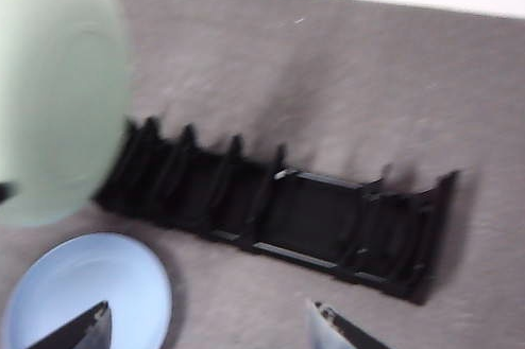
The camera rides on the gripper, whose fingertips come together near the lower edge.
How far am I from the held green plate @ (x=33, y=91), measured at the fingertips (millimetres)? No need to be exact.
287 mm from the fingertips.
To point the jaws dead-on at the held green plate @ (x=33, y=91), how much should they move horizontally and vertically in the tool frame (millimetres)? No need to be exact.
Go 133 mm to the left and 35 mm up.
